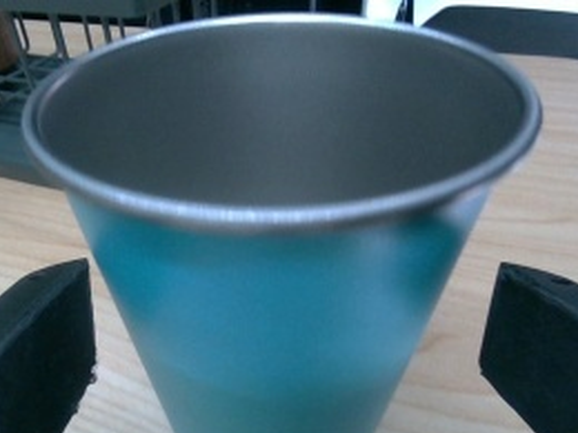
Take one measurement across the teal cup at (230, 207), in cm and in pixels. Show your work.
Actual size ≈ 7.8 cm
Opposite edges: (28, 98), (429, 315)
Apparent size = √((429 - 28)² + (315 - 98)²) = 456 px
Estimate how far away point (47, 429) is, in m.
0.075
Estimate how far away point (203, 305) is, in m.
0.072
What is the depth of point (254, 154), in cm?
13.0
